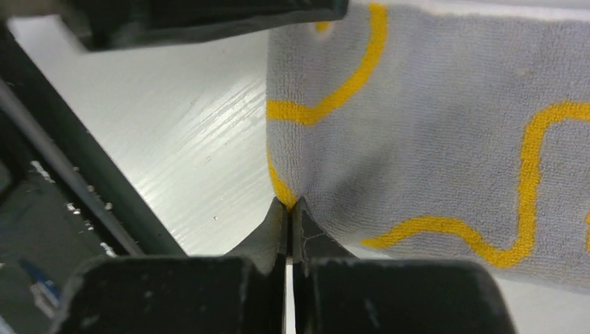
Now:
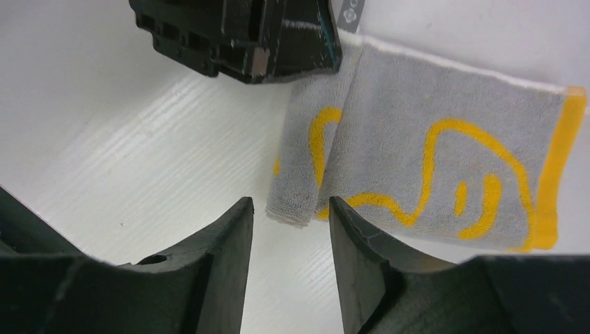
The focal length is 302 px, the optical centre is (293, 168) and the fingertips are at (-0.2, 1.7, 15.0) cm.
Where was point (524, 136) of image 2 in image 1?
out of view
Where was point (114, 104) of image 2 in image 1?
[221, 84]
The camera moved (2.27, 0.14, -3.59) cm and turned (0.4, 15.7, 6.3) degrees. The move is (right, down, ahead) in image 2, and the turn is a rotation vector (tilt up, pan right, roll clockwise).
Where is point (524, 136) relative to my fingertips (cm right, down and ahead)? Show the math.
In image 1: out of view, so can't triangulate
Estimated depth ≈ 21.7 cm
Right of the camera ≈ 16.8 cm
Down from the camera ≈ -2.3 cm
From the fingertips = (right, down, depth) - fingertips = (16.8, -2.3, 21.7) - (-0.2, 1.7, 15.0) = (17.0, -4.0, 6.7) cm
Would closing now pinch that exact spot? no
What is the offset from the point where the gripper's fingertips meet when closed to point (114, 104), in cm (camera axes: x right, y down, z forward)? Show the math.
In image 1: (221, 84)
Lens distortion: small
With the camera's turn undone = (221, 84) rotated by (-0.4, -15.7, -6.3) degrees = (115, 91)
Shift in y = 91 - 104 = -13 px
Pixels from centre = 91 - 168 = -77 px
Depth = (focal length * move down - pixels from centre * move ahead) / shift = (302 * 0.14 - (-77) * (-3.59)) / (-13) = (42.28 - 276.43) / (-13) = -234.15 / (-13) = 18.0 cm
Right of the camera = (x - centre x) * depth / focal length = (114 - 293) * 18.0 / 302 = -10.7 cm
Down from the camera = (y - centre y) * depth / focal length = (104 - 168) * 18.0 / 302 = -3.8 cm
From the fingertips = (right, down, depth) - fingertips = (-10.7, -3.8, 18.0) - (-0.2, 1.7, 15.0) = (-10.5, -5.5, 3.0) cm
Would closing now pinch that exact spot? no
